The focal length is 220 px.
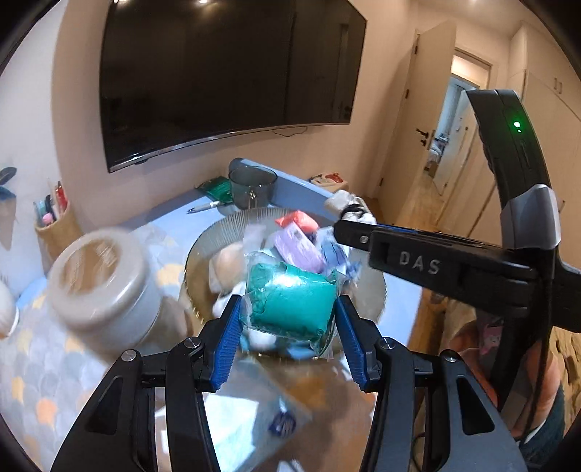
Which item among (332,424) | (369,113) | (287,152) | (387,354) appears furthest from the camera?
(369,113)

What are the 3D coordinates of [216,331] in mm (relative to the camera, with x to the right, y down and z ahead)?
(-31, 38, 87)

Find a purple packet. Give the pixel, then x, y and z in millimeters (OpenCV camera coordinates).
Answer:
(298,247), at (13, 6, 287)

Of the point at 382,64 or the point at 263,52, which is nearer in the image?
the point at 263,52

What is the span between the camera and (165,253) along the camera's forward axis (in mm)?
347

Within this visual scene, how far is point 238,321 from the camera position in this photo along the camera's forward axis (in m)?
0.111

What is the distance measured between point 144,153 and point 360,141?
1501 millimetres

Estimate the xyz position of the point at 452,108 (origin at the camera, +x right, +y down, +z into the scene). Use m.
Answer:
(3.128, -2.551, 2.783)

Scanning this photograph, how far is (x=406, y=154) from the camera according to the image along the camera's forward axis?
5.424ft

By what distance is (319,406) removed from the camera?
204mm

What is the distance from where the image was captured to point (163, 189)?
462 mm

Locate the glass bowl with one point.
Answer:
(232, 221)

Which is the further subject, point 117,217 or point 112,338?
point 117,217

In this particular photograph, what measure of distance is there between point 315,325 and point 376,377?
0.044m

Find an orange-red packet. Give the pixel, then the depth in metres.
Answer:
(297, 220), 0.332 metres

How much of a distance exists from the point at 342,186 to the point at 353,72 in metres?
0.576

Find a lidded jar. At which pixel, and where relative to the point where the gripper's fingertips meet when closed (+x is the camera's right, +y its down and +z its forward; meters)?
[98,283], offset (-0.086, -0.016, -0.058)

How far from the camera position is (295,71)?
0.467 m

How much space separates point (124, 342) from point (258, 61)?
0.525 metres

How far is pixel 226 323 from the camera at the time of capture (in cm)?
9.4

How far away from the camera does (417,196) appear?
2.754 metres
